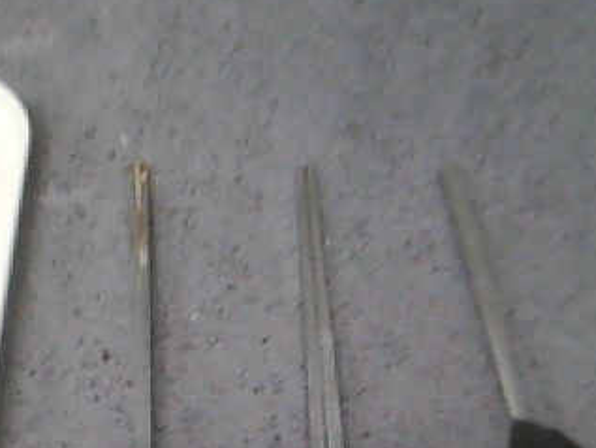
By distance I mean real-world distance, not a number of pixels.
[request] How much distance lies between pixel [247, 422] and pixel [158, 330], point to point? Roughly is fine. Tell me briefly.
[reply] They're about 0.05 m apart.
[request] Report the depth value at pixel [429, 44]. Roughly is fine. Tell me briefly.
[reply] About 0.41 m.
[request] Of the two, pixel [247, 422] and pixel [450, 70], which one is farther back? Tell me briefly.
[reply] Pixel [450, 70] is the more distant one.
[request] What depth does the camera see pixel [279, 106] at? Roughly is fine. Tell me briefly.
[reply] Somewhere near 0.39 m.
